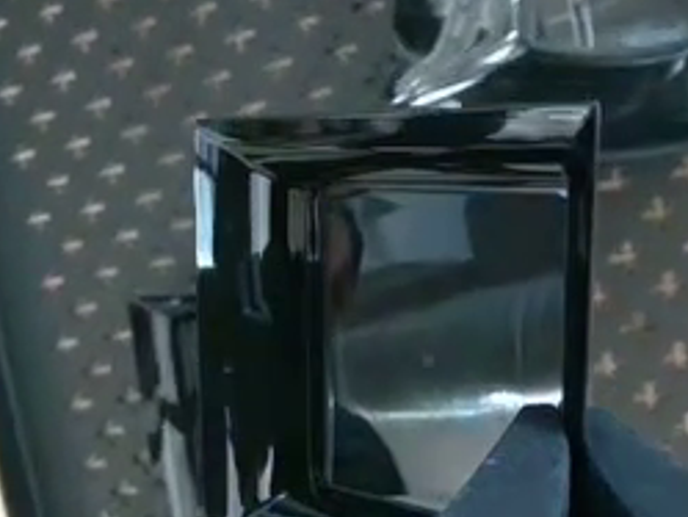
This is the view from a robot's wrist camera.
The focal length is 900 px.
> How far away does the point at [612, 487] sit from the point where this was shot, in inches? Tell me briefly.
From the viewpoint of this photo, the point at [612, 487] is 3.2 inches away.
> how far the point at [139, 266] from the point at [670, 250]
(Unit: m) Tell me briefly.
The distance of the point at [139, 266] from the point at [670, 250] is about 0.129 meters.
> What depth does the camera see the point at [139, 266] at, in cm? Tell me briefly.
The camera sees the point at [139, 266] at a depth of 23.5 centimeters.
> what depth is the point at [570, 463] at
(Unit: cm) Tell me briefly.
Measured from the camera, the point at [570, 463] is 8.7 centimeters away.
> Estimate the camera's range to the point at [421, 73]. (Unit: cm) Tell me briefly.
In this image, the depth of the point at [421, 73] is roughly 17.9 centimeters.
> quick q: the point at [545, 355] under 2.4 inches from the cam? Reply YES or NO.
NO
